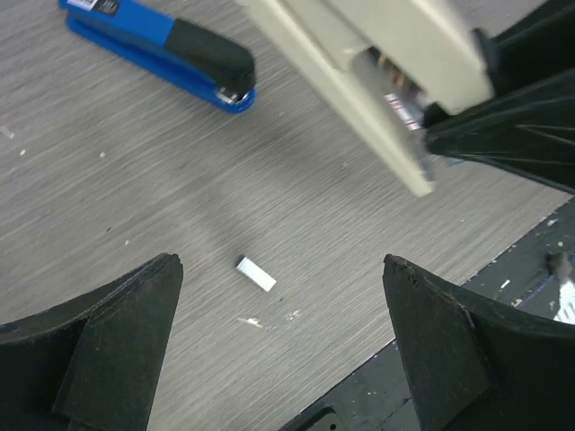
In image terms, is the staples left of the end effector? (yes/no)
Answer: Yes
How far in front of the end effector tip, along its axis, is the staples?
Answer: 7.8 cm
